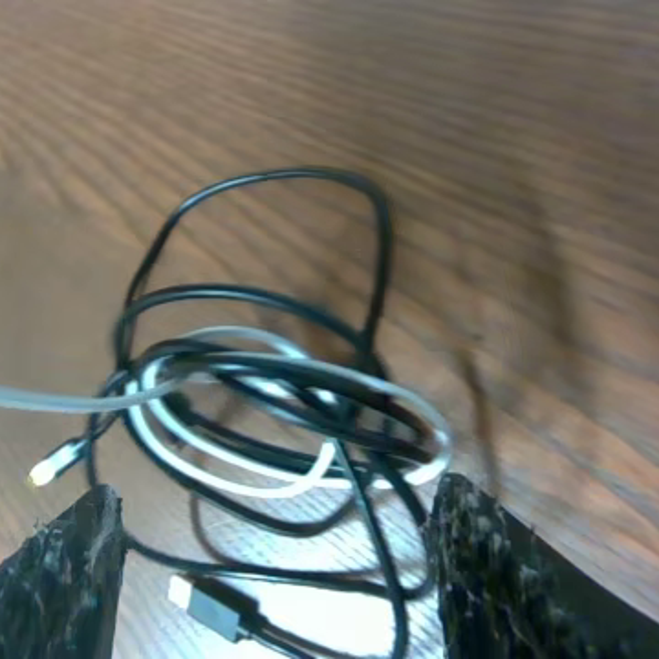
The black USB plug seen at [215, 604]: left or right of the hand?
Left.

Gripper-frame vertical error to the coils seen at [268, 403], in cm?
4 cm down.

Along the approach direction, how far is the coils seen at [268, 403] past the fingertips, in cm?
11 cm.

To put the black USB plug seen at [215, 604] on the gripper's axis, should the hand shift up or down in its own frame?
Down.

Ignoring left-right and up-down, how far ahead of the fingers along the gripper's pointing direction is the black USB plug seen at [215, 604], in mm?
109 mm.

